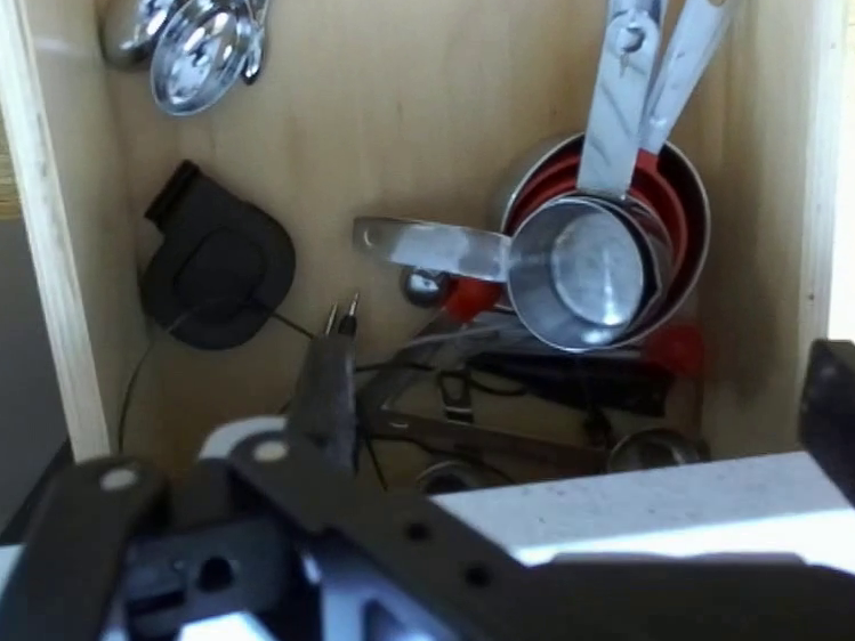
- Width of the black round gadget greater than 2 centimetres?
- yes
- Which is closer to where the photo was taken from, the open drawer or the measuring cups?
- the open drawer
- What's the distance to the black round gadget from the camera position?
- about 34.3 centimetres
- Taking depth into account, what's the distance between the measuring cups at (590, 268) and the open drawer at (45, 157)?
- about 18.7 centimetres
